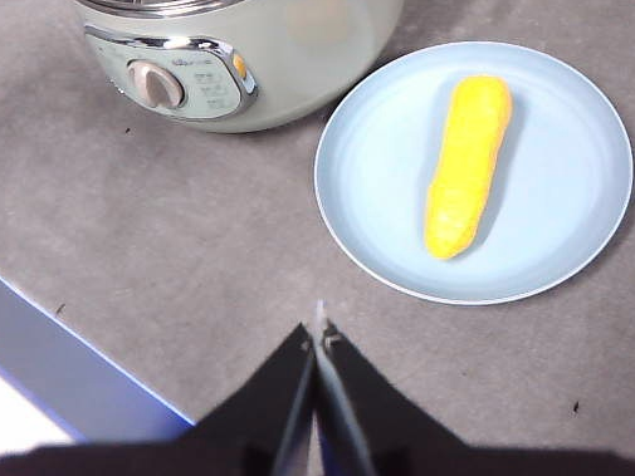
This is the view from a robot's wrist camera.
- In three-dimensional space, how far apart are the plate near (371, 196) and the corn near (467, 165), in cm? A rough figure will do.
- 7 cm
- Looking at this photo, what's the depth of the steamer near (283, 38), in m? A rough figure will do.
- 0.35 m
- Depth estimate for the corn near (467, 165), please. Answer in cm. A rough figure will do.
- 36 cm
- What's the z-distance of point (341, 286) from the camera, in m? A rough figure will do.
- 0.38 m
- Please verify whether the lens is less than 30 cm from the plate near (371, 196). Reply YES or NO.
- NO
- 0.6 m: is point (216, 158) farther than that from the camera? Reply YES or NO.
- NO
